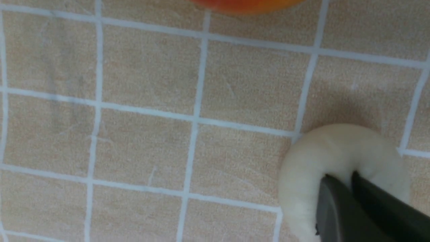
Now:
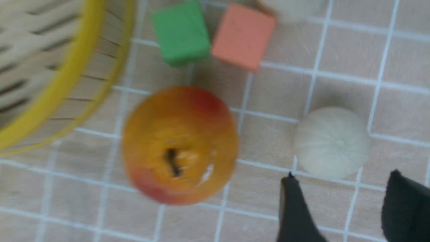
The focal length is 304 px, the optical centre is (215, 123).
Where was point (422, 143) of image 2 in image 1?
out of view
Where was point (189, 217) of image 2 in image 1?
[254, 71]
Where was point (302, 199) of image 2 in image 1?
on the gripper
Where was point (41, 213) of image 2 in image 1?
[0, 83]
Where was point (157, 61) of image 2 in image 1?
out of view
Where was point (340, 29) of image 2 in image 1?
out of view
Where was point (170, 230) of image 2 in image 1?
[219, 96]
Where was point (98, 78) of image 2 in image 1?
out of view
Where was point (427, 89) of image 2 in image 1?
out of view
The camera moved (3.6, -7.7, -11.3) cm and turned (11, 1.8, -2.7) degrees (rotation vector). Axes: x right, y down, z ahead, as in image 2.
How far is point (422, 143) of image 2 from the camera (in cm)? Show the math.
Same point in image 1: out of view, so can't triangulate
Estimated depth: about 24.7 cm
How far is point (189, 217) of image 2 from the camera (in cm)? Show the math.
Same point in image 1: (254, 71)
Lens distortion: small
With the camera's turn undone = (254, 71) rotated by (-11, -1.8, 2.7) degrees = (245, 132)
Shift in y = 132 - 217 = -85 px
Pixels from centre = 132 - 123 = 9 px
Depth = (focal length * move down - pixels from centre * move ahead) / shift = (304 * (-7.7) - 9 * (-11.3)) / (-85) = (-2340.8 - (-101.7)) / (-85) = -2239.1 / (-85) = 26.3 cm
